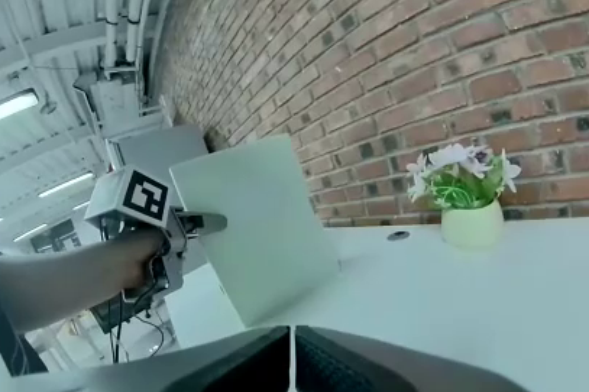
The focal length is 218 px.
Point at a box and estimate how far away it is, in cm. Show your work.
Position in the image: (255, 227)
Edge pixels: (203, 250), (310, 202)
Size in pixels = √((310 − 203)² + (250 − 202)²) = 117 px
Physical size ≈ 22.6 cm
Depth = focal length × physical size / size in pixels = 218 × 22.6 / 117 = 42.1 cm
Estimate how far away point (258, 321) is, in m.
0.393
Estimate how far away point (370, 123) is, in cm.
55.9
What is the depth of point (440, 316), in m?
0.249
